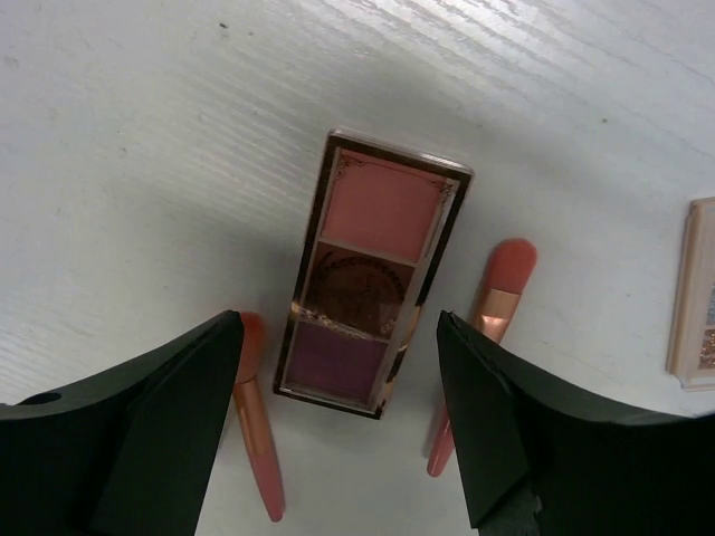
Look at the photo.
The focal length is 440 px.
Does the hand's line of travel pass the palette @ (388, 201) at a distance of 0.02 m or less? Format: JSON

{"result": false}

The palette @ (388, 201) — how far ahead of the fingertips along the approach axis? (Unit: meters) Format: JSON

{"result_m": 0.026}

